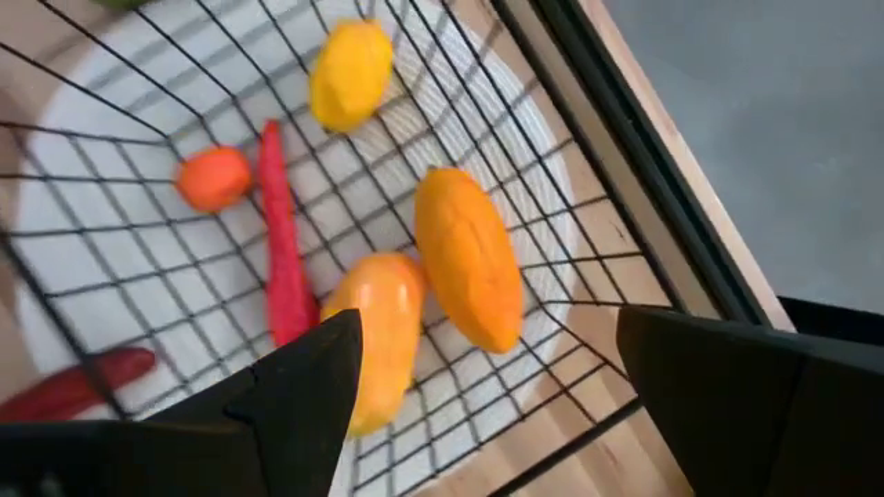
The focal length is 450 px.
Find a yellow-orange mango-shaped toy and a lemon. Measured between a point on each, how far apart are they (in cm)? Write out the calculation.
Yellow-orange mango-shaped toy: at (464, 246), depth ≈ 25.1 cm
Lemon: at (354, 64), depth ≈ 25.9 cm
Difference across the image ≈ 12.4 cm
Depth difference = 25.9 - 25.1 = 0.8 cm
Distance = sqrt(difference across the image^2 + depth difference^2) = sqrt(12.4^2 + 0.8^2) = 12.4 cm
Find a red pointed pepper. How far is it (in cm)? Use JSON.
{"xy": [293, 309], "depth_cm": 28.1}
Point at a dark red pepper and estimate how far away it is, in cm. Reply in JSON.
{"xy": [62, 395], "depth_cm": 27.9}
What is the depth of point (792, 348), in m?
0.064
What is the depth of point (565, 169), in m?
0.318
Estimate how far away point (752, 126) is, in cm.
122.5
